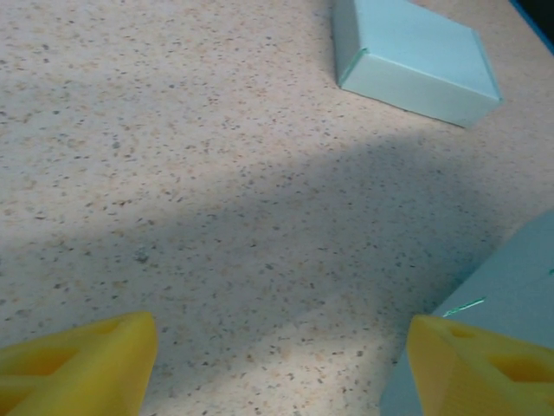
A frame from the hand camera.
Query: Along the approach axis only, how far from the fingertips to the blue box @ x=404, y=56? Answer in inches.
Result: Around 9.6 in.
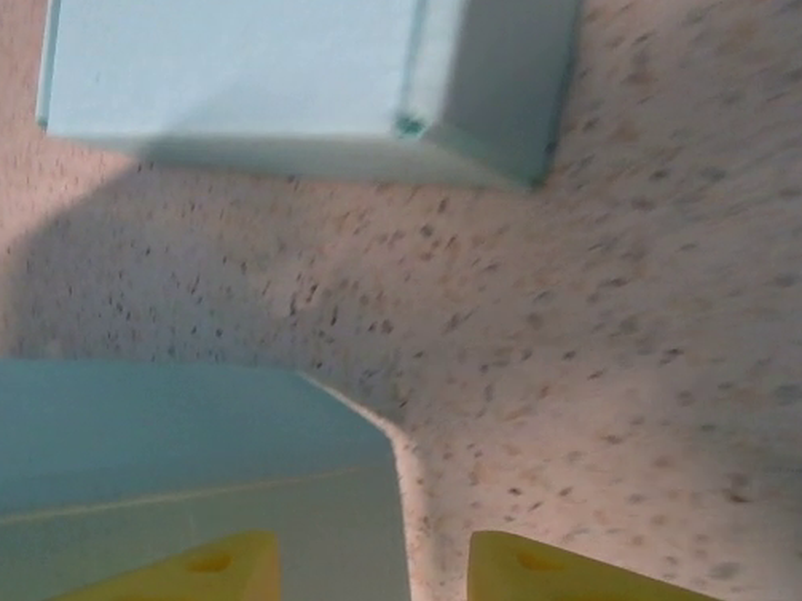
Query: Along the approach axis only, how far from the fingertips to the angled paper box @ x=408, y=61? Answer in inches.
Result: Around 1.4 in.
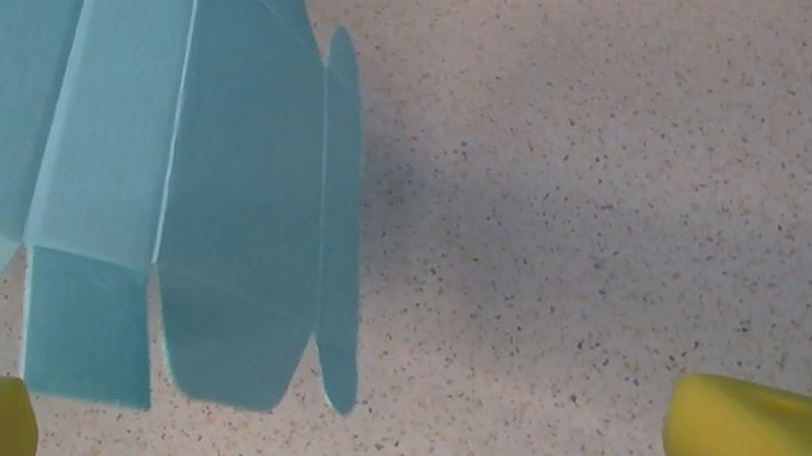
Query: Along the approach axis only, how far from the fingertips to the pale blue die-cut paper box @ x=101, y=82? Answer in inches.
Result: Around 4.9 in.
